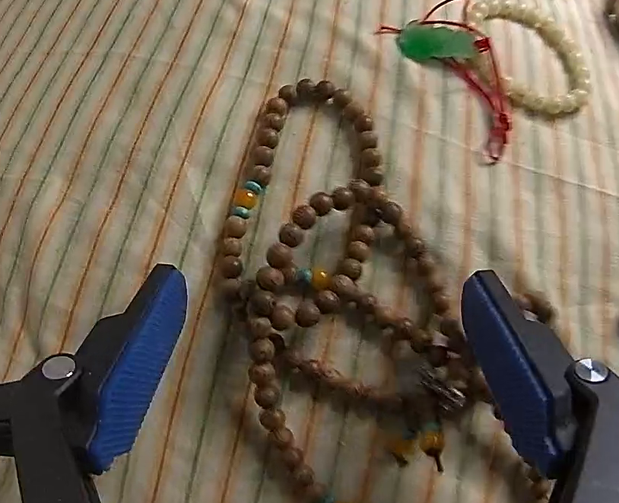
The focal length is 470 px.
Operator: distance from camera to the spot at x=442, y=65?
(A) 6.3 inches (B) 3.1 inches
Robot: (A)
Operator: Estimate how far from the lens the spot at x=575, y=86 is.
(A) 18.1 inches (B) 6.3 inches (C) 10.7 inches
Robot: (B)
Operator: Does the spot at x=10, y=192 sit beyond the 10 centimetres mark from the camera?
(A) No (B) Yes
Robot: (B)
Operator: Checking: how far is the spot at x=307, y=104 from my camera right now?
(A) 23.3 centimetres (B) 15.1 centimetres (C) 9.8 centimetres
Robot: (B)
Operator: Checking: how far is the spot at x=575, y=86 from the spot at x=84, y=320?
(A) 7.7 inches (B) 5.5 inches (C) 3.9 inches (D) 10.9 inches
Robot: (A)
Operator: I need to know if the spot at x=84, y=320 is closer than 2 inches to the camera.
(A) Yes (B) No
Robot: (B)
